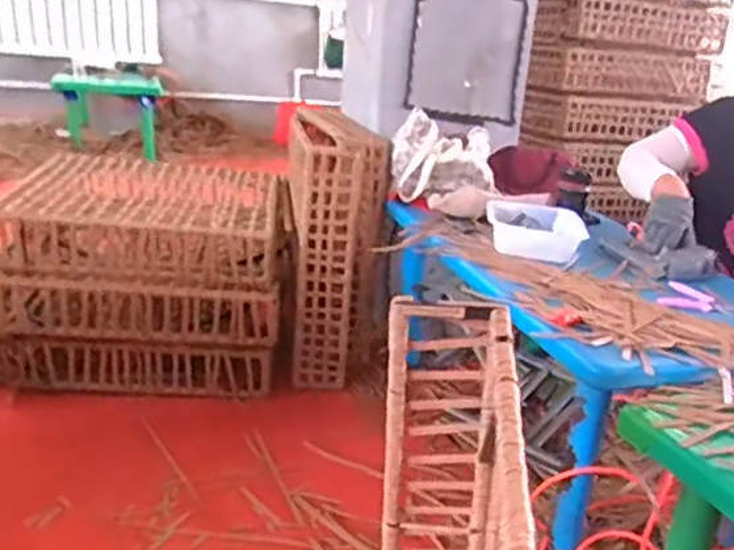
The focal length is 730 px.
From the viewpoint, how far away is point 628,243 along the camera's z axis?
1.595 m

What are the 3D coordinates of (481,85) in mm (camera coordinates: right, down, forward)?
(327, -520, 2084)

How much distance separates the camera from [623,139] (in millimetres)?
2460

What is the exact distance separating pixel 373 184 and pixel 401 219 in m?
0.155

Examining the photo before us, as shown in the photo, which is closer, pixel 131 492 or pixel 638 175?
pixel 131 492

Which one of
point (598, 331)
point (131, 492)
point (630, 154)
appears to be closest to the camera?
point (598, 331)

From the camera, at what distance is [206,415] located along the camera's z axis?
1.801 m

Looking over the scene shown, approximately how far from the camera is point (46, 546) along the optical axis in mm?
1328

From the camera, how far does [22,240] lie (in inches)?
69.86

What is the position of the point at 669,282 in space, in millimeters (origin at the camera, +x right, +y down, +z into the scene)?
(599, 15, 1397)

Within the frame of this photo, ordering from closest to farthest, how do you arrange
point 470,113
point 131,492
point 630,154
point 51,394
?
point 131,492
point 630,154
point 51,394
point 470,113

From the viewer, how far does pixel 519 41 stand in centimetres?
205.9

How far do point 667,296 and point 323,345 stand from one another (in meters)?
0.921

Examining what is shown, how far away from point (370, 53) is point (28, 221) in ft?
3.244

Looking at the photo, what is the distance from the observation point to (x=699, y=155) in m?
1.662

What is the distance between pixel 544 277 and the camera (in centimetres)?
137.8

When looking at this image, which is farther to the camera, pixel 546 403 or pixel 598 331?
pixel 546 403

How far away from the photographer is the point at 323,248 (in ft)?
6.126

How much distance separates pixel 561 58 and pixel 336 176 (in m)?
0.944

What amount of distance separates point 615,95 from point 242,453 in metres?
1.660

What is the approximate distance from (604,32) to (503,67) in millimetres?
539

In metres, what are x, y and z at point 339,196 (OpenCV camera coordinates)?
(-0.060, -0.190, 1.865)

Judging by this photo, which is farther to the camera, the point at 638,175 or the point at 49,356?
the point at 49,356
